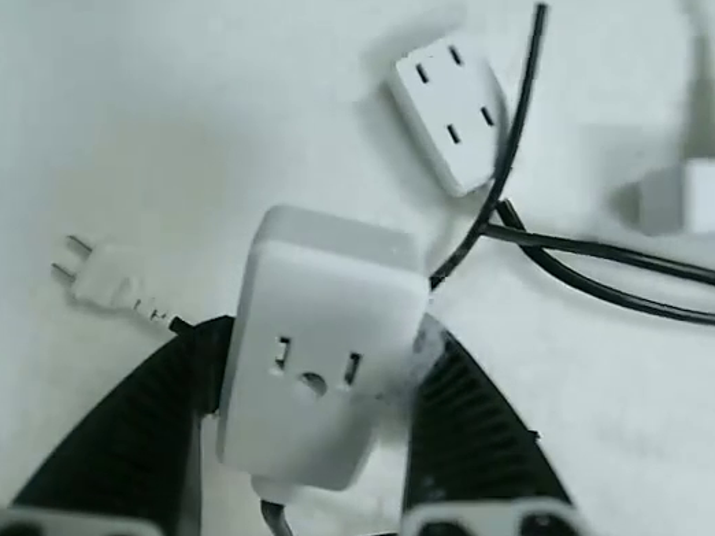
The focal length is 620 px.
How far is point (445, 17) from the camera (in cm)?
22.1
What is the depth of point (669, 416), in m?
0.207
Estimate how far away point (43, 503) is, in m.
0.082
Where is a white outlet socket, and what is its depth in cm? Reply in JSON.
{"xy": [307, 298], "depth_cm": 10.9}
